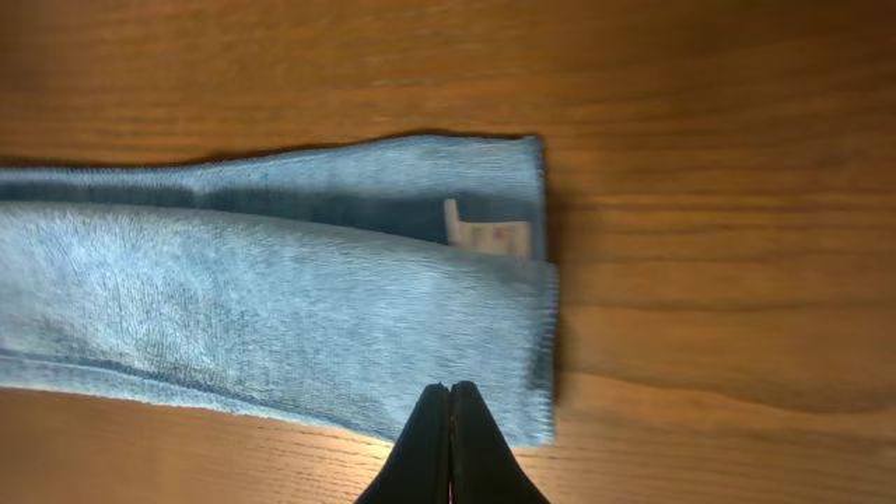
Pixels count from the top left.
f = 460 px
If you had to point to where the cloth at (x=247, y=286) is, would you point right or left of centre? Return JSON.
Answer: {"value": "left"}
If the image were rotated by two quarter turns, would the cloth at (x=247, y=286) sit on the left or right? Return JSON.
Answer: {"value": "right"}
